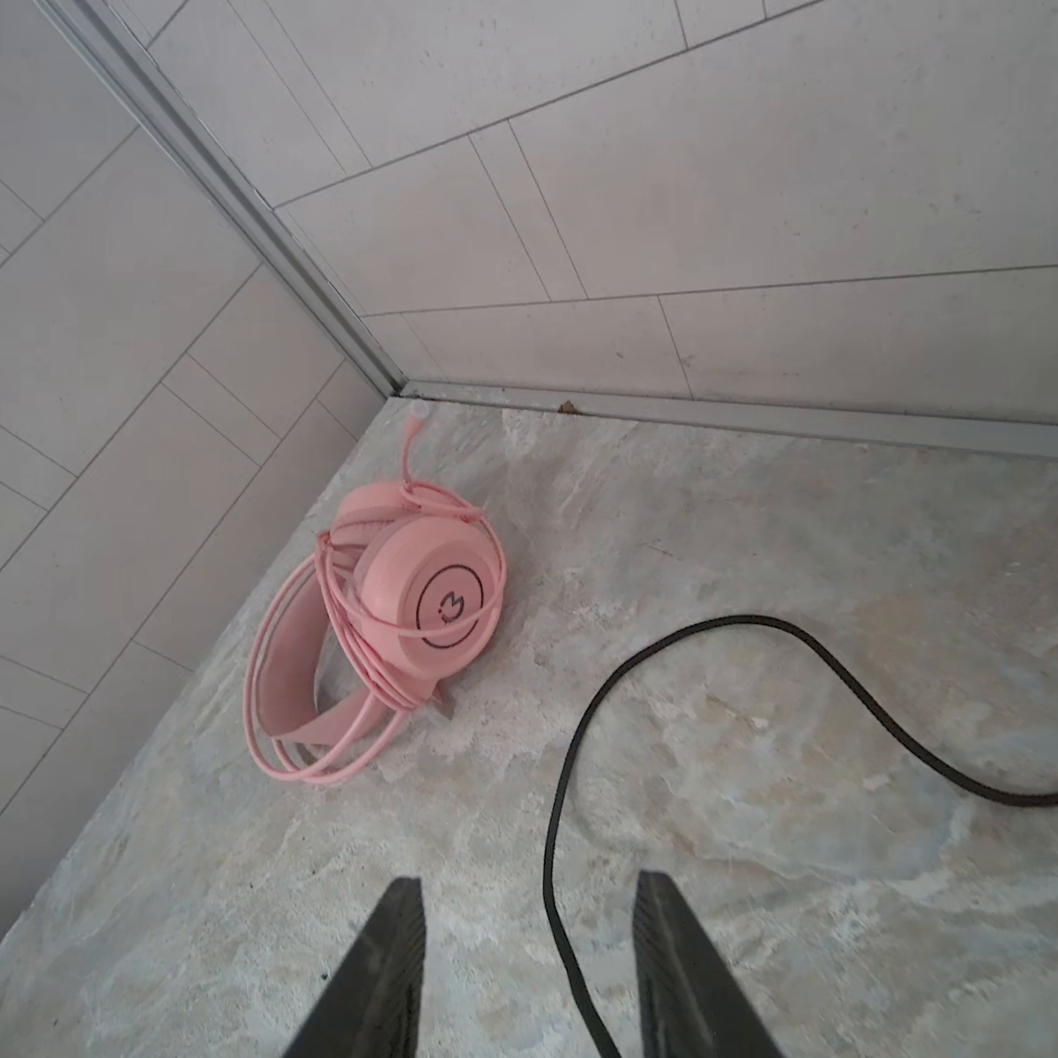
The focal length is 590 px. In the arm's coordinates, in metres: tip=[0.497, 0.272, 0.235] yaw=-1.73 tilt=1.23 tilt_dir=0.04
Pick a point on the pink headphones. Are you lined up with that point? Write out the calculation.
Pink headphones: pixel (401, 578)
Going straight down, the gripper lands at: (779, 1031)
Gap right in the picture ≈ -0.139 m
Gap up in the picture ≈ 0.197 m
Picture right, in the arm's axes = (cos(yaw), sin(yaw)) = (cos(-1.73), sin(-1.73)) = (-0.159, -0.987)
Picture up, in the arm's axes = (-sin(yaw), cos(yaw)) = (0.987, -0.159)
Move = gap right · picture right + gap up · picture up = -0.139 · (-0.159, -0.987) + 0.197 · (0.987, -0.159) = (0.217, 0.106) m
Goal = tip + move = (0.497, 0.272) + (0.217, 0.106) = (0.714, 0.378) m
Length of the move = √(0.217² + 0.106²) = 0.242 m
Lined up (within 0.02 m)? 0.242 ≥ 0.02, so no
